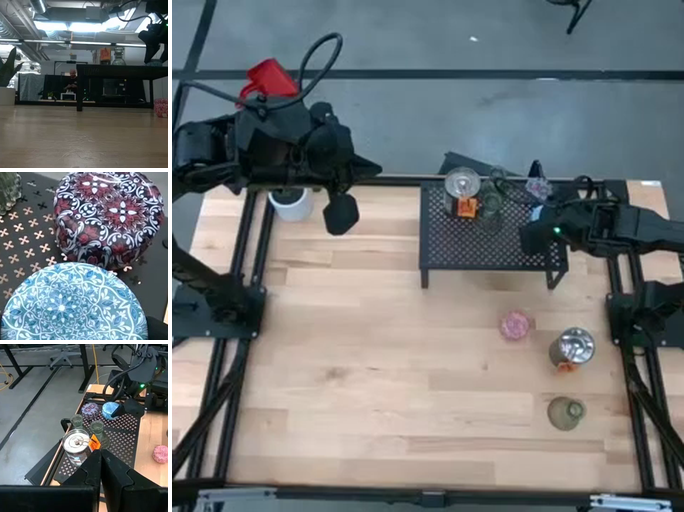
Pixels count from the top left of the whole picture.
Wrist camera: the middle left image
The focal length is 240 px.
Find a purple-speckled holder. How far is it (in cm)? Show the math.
Position in the image: (108, 209)
Opposite edges: (54, 202), (160, 227)
Size in the image = √((160 - 54)² + (227 - 202)²) = 109 px
Real size ≈ 5.9 cm
Distance from the camera = focal length × real size / size in the image = 240 × 5.9 / 109 = 13.0 cm
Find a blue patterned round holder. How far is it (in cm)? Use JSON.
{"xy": [73, 336], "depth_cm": 9.8}
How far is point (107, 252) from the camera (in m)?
0.125
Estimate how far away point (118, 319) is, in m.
0.099
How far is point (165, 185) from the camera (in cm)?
145.3
